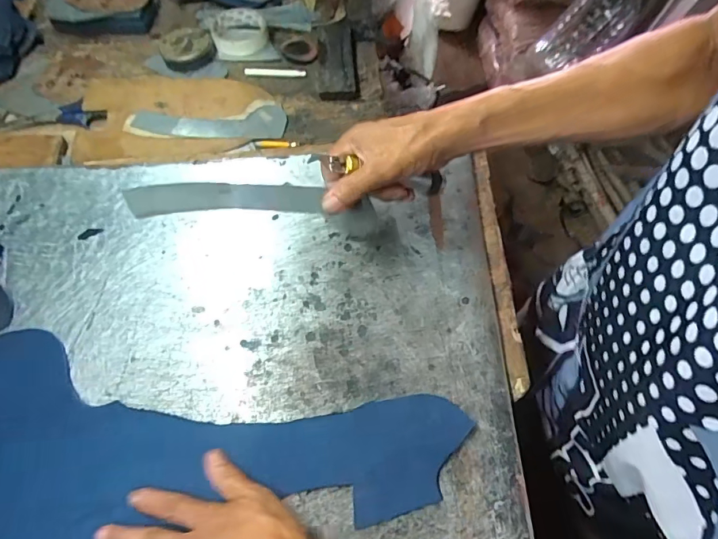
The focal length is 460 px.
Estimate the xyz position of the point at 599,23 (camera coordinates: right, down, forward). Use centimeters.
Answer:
(77.8, -79.4, 148.8)

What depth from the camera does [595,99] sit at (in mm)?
376

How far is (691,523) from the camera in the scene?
0.280 meters

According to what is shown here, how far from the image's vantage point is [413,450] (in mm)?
407

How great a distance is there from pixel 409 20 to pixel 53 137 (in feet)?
2.795

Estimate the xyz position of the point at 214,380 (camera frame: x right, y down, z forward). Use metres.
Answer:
(-0.139, 0.107, 0.445)

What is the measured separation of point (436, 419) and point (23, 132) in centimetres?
63.9

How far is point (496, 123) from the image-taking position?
39.0 cm

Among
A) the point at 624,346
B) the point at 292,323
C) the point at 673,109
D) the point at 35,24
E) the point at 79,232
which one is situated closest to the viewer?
the point at 624,346

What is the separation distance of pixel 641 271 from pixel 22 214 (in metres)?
0.633

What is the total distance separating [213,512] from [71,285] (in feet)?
0.971

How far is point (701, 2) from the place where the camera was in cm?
136.4

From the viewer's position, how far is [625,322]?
31.5 cm

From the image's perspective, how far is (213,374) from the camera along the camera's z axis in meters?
0.448

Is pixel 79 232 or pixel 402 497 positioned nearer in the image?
pixel 402 497

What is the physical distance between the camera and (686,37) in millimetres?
352

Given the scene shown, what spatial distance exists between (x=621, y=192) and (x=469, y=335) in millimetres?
1431

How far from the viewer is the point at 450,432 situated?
0.413m

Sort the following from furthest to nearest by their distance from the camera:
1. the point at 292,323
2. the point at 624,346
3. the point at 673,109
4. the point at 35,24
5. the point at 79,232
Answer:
the point at 35,24 → the point at 79,232 → the point at 292,323 → the point at 673,109 → the point at 624,346

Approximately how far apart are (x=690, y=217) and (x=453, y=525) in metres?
0.290

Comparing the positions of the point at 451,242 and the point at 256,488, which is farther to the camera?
the point at 451,242

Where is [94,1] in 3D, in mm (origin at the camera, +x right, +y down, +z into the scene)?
(-425, -430, 740)
